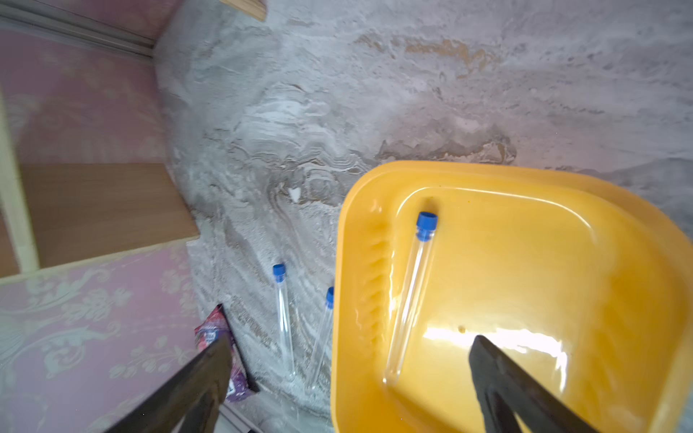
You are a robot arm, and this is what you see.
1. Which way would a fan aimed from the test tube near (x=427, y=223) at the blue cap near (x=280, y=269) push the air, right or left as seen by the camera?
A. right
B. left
B. left
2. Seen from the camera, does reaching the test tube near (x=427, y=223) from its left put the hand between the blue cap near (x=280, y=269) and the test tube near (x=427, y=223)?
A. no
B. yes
B. yes
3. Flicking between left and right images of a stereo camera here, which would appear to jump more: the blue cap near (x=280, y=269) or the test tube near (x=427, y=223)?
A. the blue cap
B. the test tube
B. the test tube
